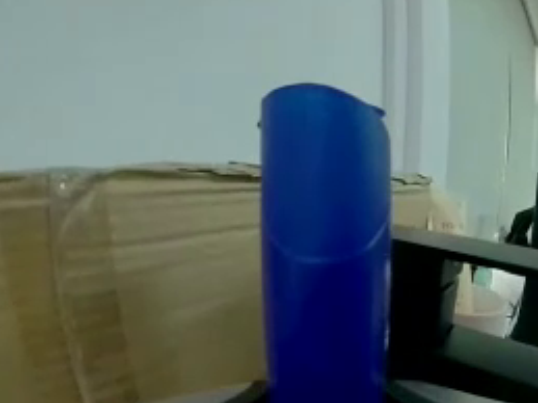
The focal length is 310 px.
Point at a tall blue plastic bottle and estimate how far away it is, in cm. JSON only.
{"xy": [323, 140], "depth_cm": 7.4}
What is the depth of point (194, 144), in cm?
17.8
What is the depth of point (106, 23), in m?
0.127
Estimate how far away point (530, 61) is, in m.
2.552
